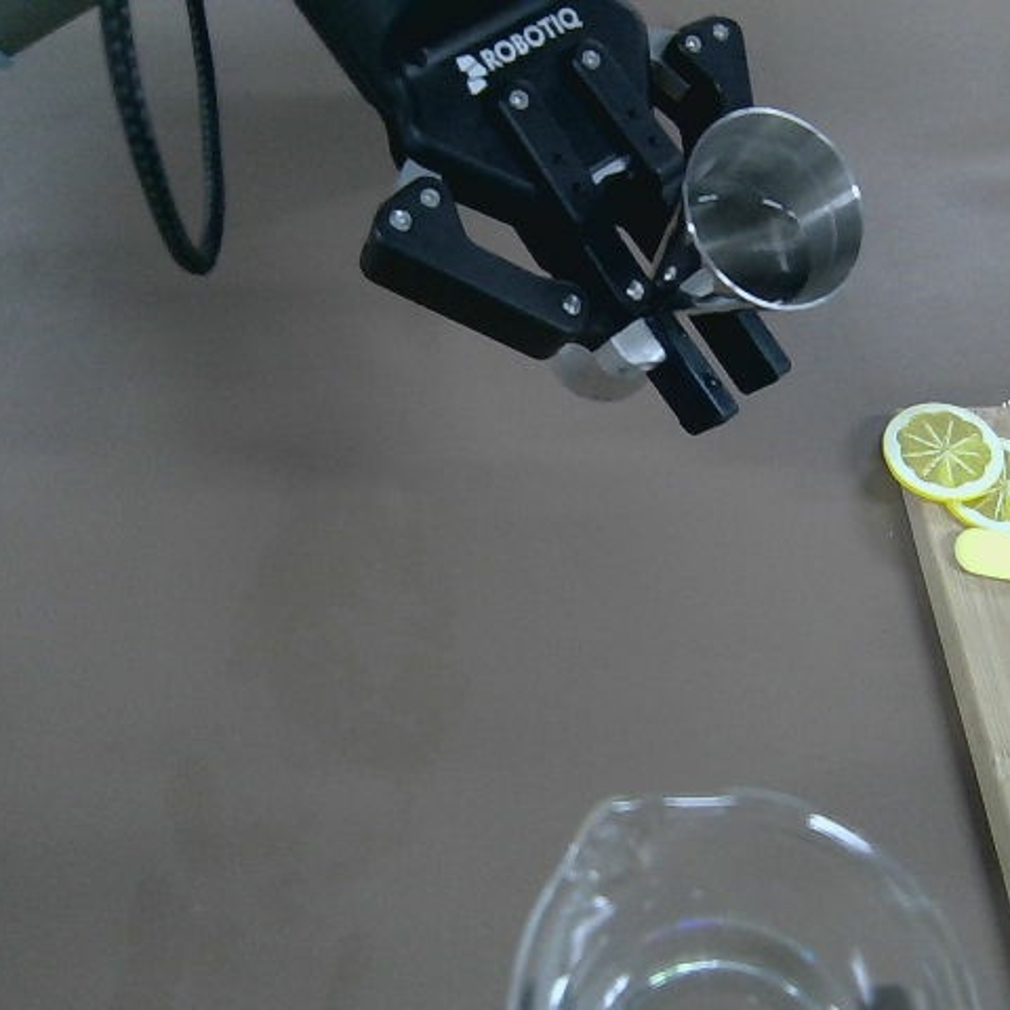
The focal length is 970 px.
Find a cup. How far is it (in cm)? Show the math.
Pixel: (735, 899)
Edge pixels: (539, 899), (926, 899)
Span in the image = 926 - 539 = 387 px
True span ~ 15.5 cm
Distance from the camera = focal length * true span / span in the image = 970 * 15.5 / 387 = 38.9 cm
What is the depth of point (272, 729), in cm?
40.4
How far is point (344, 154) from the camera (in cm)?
58.0
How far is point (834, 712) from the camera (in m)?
0.429
